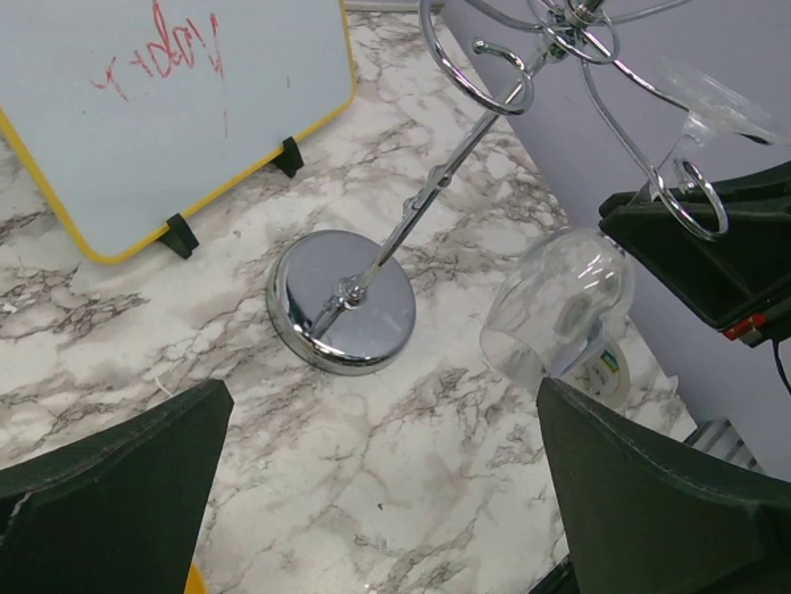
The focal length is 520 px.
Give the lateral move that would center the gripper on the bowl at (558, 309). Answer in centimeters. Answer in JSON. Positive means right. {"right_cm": 8.9}
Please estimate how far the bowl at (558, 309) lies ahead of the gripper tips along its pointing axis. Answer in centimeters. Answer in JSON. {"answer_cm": 10.6}
